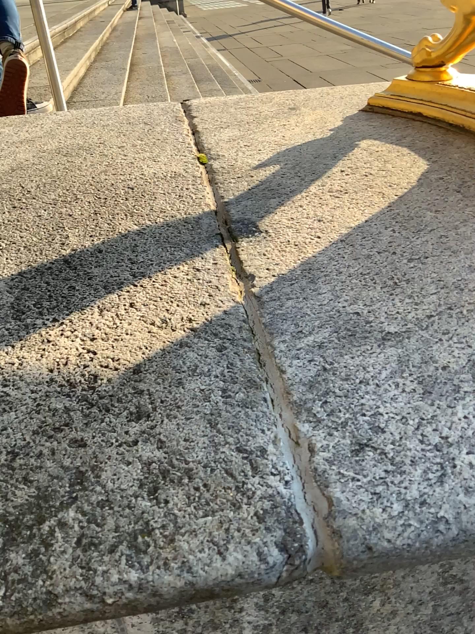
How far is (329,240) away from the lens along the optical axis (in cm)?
67

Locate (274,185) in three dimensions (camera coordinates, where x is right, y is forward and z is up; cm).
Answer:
(6, 82, 20)

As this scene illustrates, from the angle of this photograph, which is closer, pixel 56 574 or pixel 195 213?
pixel 56 574

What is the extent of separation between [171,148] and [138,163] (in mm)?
113

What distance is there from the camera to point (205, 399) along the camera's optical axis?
445 mm

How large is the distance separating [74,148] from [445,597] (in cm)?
100

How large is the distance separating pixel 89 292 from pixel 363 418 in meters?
0.34

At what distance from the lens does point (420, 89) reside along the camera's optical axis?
1146 mm

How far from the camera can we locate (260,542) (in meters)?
0.34

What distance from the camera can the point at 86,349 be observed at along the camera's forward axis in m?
0.51

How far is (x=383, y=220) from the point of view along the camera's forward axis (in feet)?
2.31

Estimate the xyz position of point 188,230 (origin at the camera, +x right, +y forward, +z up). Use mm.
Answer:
(-65, 709, 108)

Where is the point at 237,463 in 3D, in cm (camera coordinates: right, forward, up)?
(0, 39, -11)

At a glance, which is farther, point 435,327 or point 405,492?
point 435,327

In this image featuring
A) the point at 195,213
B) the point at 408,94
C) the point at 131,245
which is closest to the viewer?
the point at 131,245

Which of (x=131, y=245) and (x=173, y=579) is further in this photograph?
(x=131, y=245)

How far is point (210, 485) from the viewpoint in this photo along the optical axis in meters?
0.38

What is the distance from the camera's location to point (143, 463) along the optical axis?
394 millimetres

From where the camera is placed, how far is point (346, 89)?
4.83ft

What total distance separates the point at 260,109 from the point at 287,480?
44.4 inches

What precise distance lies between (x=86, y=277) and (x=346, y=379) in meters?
0.33

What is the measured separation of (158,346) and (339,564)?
252 millimetres

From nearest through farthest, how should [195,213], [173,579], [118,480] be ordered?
1. [173,579]
2. [118,480]
3. [195,213]
